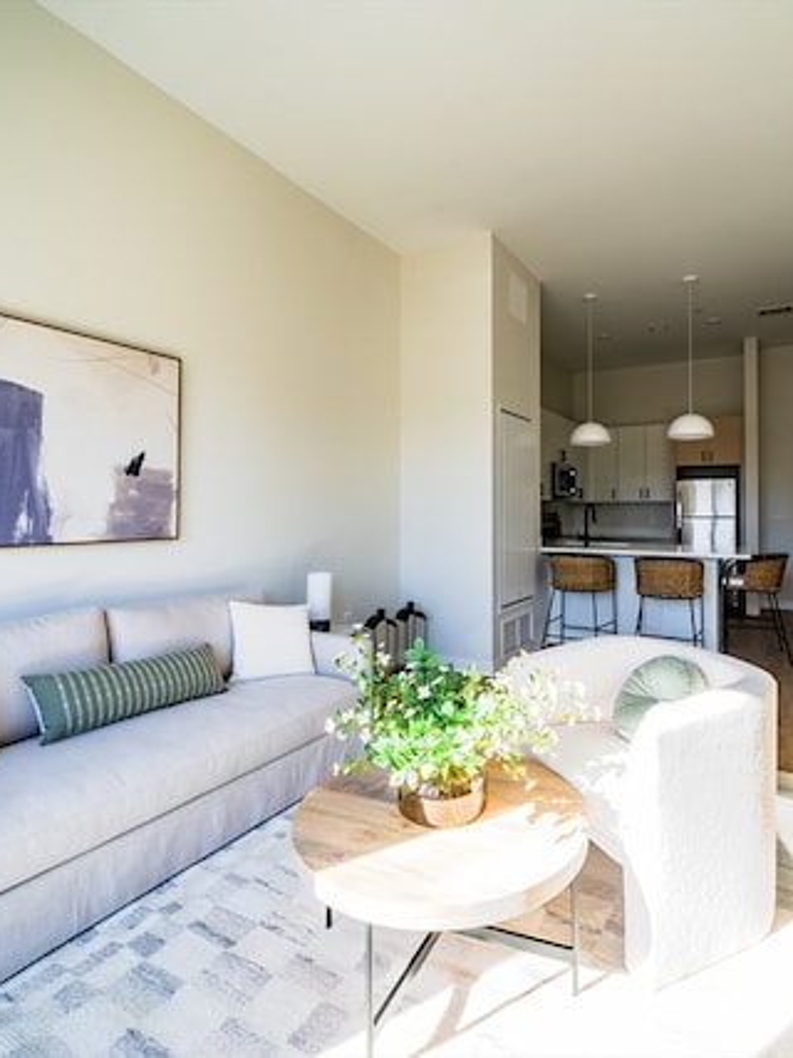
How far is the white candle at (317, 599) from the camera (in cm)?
353.9
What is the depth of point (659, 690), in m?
2.186
